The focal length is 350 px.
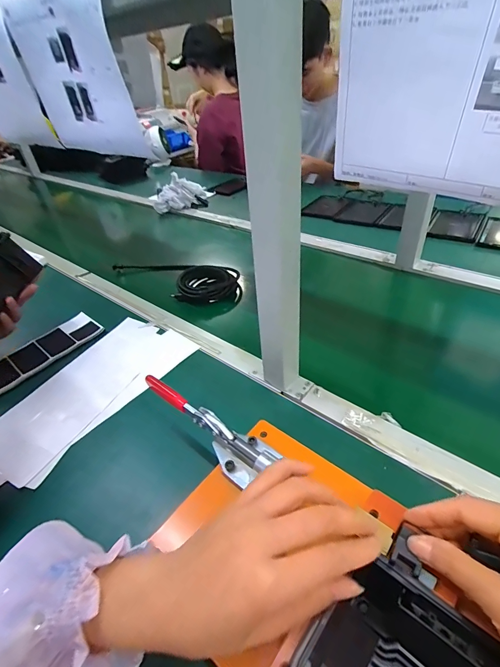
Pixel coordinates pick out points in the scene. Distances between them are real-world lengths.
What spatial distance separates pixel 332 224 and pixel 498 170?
0.790m

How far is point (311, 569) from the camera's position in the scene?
0.205 meters

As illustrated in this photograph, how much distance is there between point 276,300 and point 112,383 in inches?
14.36

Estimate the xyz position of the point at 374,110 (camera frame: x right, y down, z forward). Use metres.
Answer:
(0.100, -0.179, 0.278)

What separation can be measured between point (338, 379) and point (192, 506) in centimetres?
59.7

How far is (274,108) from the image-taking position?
12.07 inches

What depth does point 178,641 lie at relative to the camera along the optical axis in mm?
207

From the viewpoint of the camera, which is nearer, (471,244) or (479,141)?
(479,141)

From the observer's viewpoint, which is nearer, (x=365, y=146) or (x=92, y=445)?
(x=365, y=146)

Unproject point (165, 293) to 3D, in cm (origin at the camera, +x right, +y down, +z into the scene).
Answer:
(-20.2, -9.6, 83.0)

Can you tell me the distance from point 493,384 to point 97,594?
5.158 feet

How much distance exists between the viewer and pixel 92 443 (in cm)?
49.6

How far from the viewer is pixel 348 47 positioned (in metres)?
0.261

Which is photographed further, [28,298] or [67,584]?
[28,298]

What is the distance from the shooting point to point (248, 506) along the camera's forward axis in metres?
0.238

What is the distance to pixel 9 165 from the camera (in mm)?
1930

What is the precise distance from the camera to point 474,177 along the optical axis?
0.846 feet

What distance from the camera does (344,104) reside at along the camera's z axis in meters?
0.288

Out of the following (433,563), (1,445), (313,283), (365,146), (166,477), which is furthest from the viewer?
(313,283)

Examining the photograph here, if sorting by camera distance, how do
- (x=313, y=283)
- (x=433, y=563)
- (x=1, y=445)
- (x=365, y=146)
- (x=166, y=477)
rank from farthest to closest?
(x=313, y=283) → (x=1, y=445) → (x=166, y=477) → (x=365, y=146) → (x=433, y=563)

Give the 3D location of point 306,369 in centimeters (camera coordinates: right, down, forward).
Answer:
(13.8, 8.7, 84.9)

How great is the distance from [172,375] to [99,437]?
14.5 cm

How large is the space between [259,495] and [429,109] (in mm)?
306
